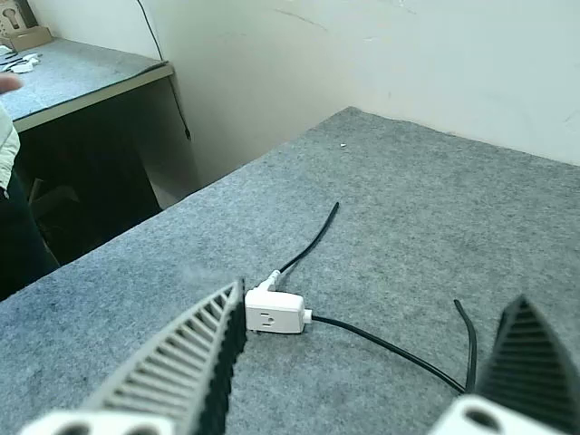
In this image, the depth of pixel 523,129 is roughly 494 millimeters.
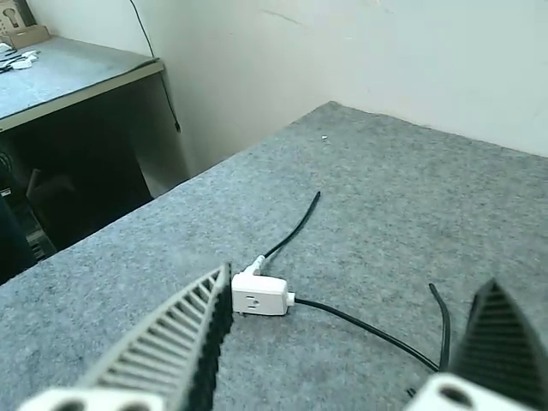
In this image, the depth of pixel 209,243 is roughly 427 millimeters.
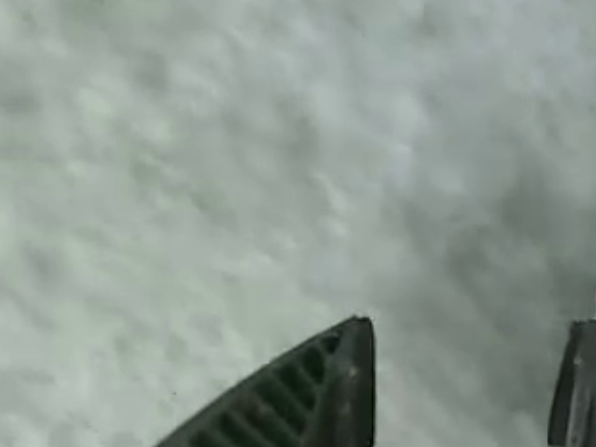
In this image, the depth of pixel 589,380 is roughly 110 millimeters.
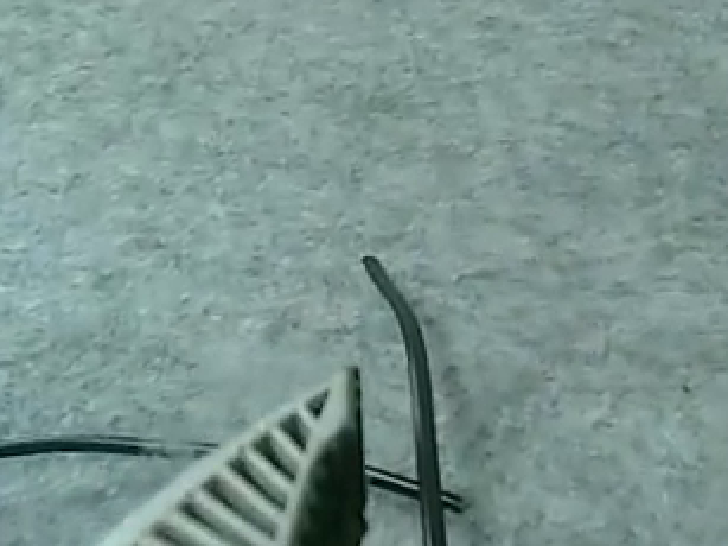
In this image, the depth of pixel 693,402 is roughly 274 millimeters.
